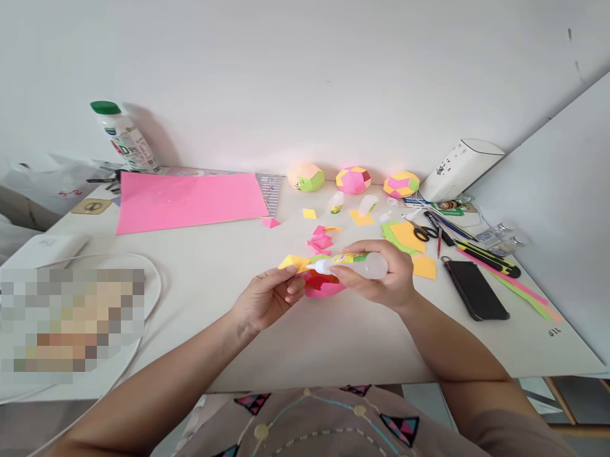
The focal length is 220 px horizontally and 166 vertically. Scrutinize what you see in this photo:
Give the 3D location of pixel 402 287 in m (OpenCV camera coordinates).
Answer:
(0.098, 0.080, 0.216)

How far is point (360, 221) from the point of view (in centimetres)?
53.8

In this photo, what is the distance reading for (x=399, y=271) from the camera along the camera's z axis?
8.24 inches

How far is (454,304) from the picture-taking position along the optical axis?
0.403 m

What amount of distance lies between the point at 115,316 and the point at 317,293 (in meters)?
0.322

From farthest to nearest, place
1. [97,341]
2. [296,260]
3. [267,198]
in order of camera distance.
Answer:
[267,198] → [97,341] → [296,260]

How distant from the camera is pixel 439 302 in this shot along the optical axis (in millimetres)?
408

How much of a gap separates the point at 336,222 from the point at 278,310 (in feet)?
0.978

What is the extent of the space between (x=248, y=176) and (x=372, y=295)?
53.4 cm

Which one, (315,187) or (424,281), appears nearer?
(424,281)

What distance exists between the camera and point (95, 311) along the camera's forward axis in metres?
0.357

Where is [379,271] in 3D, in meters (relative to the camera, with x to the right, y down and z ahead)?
(0.074, 0.056, 0.214)

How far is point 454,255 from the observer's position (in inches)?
19.09

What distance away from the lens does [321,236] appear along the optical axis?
486 mm

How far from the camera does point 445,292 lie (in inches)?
16.55

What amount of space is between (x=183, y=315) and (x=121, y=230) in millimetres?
278

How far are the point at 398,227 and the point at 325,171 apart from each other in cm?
29.1

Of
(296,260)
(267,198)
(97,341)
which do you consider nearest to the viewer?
(296,260)

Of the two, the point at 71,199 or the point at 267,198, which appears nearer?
the point at 267,198

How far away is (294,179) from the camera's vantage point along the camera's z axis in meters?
0.554

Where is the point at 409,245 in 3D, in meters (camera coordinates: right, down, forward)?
(0.244, 0.053, 0.495)

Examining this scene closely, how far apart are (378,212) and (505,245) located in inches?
12.54
